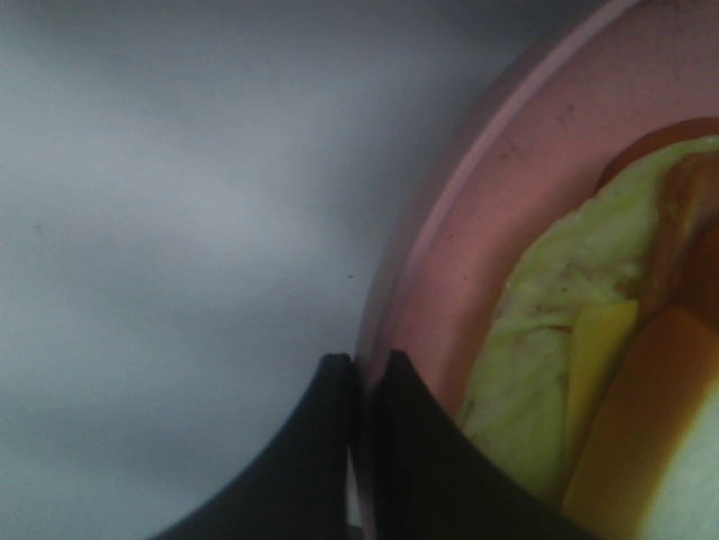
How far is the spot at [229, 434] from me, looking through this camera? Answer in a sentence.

The distance from the camera to the spot at [229, 434] is 245 mm.

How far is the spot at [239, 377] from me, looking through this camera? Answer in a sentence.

The distance from the camera to the spot at [239, 377] is 240 mm.

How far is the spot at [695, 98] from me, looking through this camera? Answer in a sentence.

The distance from the camera to the spot at [695, 98] is 123 mm.

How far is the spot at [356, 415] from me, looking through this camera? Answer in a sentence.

The distance from the camera to the spot at [356, 415] is 106 mm.

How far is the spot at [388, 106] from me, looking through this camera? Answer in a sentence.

The distance from the camera to the spot at [388, 106] is 235 mm.

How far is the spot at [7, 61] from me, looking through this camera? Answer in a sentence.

The distance from the camera to the spot at [7, 61] is 184 mm.

